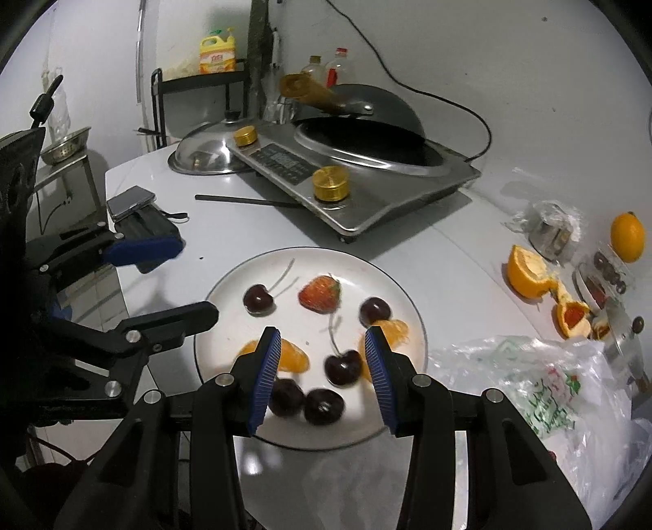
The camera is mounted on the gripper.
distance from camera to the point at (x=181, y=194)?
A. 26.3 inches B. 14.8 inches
B
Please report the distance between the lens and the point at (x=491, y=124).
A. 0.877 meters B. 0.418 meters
B
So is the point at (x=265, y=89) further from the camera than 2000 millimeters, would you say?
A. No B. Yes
A
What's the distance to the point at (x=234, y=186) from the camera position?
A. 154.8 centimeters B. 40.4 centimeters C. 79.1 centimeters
B
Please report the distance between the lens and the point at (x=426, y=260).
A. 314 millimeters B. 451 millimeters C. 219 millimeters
A
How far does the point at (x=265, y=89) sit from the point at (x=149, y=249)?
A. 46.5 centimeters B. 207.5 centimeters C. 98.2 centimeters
C
